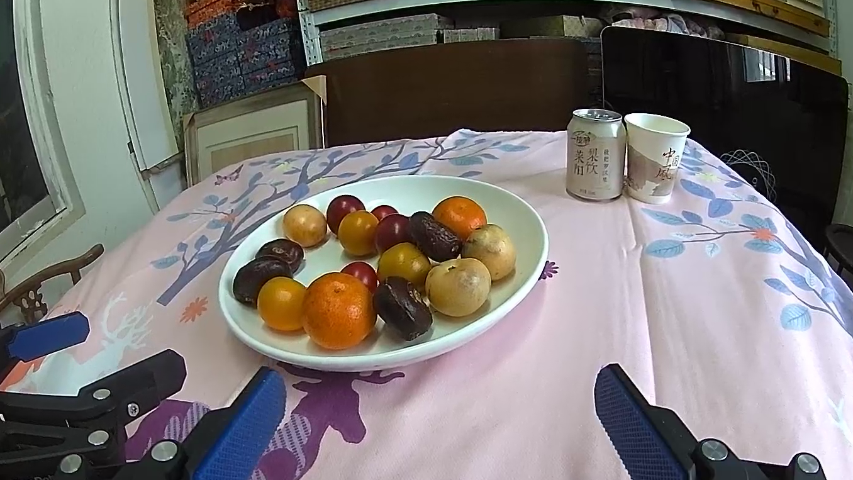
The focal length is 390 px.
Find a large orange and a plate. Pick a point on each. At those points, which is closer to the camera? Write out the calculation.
Large orange: at (339, 315), depth ≈ 21.4 cm
Plate: at (409, 193), depth ≈ 39.0 cm
Compare the depths: 21.4 < 39.0
Closer: large orange
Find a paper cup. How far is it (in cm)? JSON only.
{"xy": [657, 139], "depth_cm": 32.3}
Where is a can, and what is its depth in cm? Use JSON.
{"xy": [597, 136], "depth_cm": 35.0}
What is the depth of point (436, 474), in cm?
16.8
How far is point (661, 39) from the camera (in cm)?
80.7
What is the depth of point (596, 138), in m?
0.350
